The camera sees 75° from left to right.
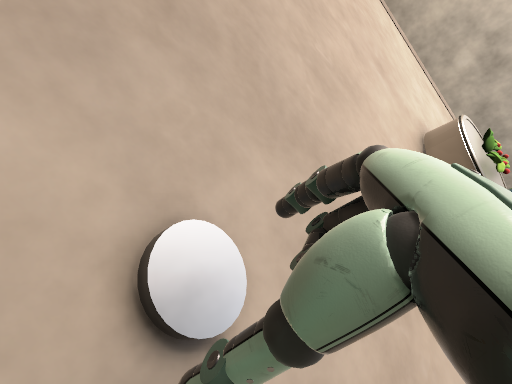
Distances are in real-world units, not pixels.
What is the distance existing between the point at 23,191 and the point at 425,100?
885mm

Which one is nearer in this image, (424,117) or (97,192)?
(97,192)

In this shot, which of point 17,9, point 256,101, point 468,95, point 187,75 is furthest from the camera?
point 468,95

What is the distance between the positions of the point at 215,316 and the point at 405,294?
0.458 feet

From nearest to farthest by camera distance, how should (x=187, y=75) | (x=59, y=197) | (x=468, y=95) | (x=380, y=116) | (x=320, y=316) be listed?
(x=320, y=316) < (x=59, y=197) < (x=187, y=75) < (x=380, y=116) < (x=468, y=95)

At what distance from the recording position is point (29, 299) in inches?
5.70

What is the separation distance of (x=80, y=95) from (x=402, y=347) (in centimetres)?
36.0

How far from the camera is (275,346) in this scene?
8.7cm

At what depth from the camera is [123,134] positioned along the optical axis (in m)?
0.206

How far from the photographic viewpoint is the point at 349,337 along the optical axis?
79mm

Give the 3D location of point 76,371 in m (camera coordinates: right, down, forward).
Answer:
(-0.079, 0.079, 0.147)

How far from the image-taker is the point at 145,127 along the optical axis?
0.720ft

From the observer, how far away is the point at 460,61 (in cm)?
249.5

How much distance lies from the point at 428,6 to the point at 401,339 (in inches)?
107.19

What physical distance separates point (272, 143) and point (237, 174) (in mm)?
65

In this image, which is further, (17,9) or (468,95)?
(468,95)

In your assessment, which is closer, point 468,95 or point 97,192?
point 97,192

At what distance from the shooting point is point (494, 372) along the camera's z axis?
0.050 metres

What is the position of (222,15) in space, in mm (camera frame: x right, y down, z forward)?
(-33, -176, 332)

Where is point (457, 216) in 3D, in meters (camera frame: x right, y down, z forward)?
(0.039, 0.005, 0.065)

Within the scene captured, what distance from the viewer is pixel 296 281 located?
85 mm

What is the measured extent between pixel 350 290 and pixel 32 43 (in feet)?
0.698

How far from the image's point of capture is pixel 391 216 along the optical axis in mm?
81
